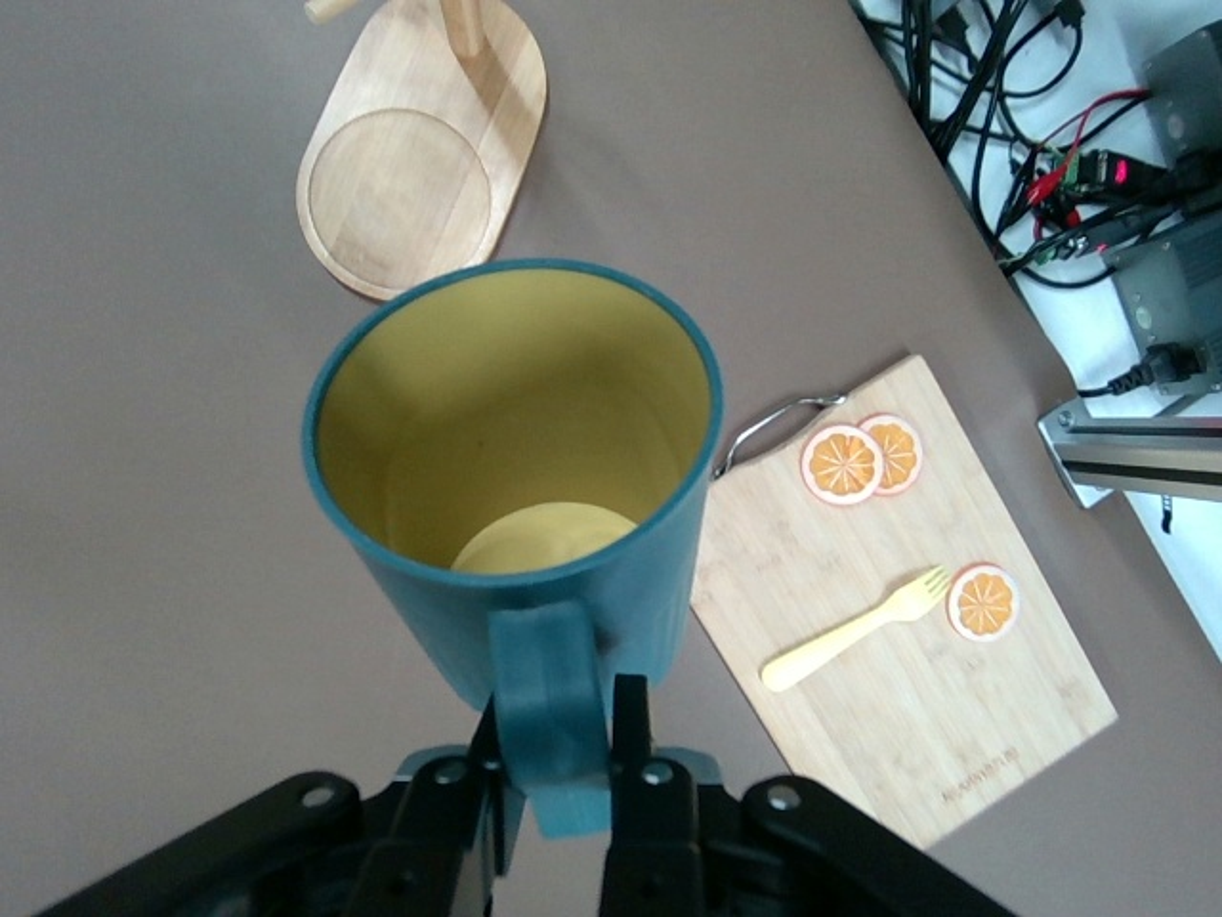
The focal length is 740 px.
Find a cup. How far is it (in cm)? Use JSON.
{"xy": [510, 438], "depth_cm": 20.0}
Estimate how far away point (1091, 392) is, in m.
0.57
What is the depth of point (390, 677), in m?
0.52
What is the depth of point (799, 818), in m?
0.10
